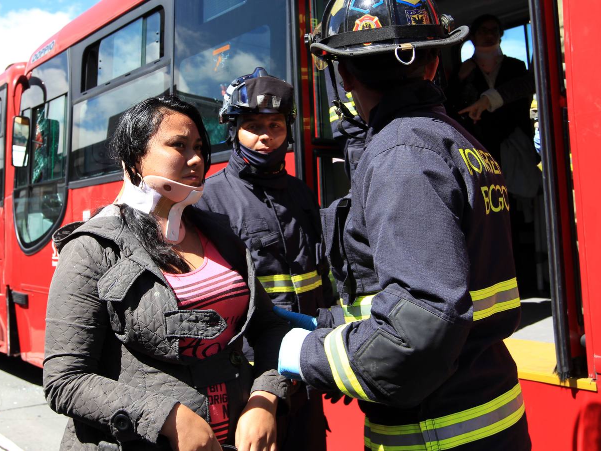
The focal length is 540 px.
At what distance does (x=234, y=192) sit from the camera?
238cm

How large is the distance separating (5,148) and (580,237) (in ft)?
17.4

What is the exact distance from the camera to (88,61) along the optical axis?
14.2ft

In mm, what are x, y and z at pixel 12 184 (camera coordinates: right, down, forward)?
(-2848, -408, 5315)

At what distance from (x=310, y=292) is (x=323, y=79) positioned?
123 centimetres

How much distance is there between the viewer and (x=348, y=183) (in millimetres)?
3104

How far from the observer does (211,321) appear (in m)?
1.52

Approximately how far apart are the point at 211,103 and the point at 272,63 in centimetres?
55

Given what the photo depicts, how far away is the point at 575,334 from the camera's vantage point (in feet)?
6.52

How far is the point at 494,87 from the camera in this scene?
3.96m

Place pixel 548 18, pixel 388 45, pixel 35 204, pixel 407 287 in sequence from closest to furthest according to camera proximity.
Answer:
pixel 407 287 → pixel 388 45 → pixel 548 18 → pixel 35 204

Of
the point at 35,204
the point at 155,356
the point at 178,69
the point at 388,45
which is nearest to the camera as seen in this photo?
the point at 388,45

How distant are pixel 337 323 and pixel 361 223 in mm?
367

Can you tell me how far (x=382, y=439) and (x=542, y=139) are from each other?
1256 mm

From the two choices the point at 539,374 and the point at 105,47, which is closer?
the point at 539,374

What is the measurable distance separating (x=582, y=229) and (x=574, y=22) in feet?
2.36

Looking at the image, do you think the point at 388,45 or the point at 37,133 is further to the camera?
the point at 37,133

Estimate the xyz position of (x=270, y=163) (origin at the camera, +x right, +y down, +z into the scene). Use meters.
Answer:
(-0.13, -0.27, 2.39)

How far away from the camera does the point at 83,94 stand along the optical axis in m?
4.32

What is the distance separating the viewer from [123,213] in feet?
5.30

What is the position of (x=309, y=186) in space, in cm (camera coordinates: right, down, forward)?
(4, -20, 275)

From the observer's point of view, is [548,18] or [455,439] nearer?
[455,439]

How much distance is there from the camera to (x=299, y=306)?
2.29 m
